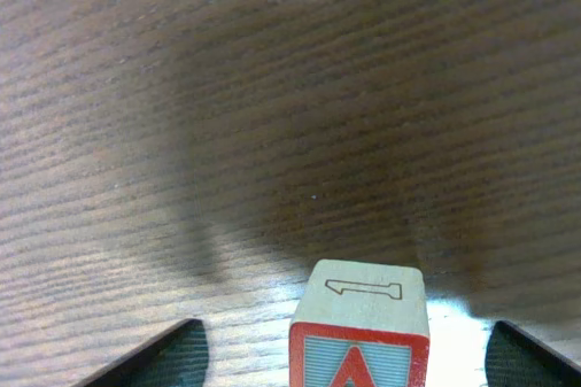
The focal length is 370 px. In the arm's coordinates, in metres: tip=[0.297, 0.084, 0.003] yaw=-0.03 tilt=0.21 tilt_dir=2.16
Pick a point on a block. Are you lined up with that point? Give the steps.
Block: pixel (359, 334)
Spot straight below the gripper: (340, 339)
Gap right in the image ≈ 0.006 m
Gap up in the image ≈ 0.012 m
Image right, in the arm's axes = (cos(yaw), sin(yaw)) = (cos(-0.03), sin(-0.03)) = (1.000, -0.030)
Image up, in the arm's axes = (-sin(yaw), cos(yaw)) = (0.030, 1.000)
Move = gap right * image right + gap up * image up = 0.006 * (1.000, -0.030) + 0.012 * (0.030, 1.000) = (0.006, 0.012) m
Goal = tip + move = (0.297, 0.084) + (0.006, 0.012) = (0.303, 0.096) m
Length of the move = sqrt(0.006^2 + 0.012^2) = 0.013 m
Lined up (within 0.02 m)? 0.013 < 0.02, so yes
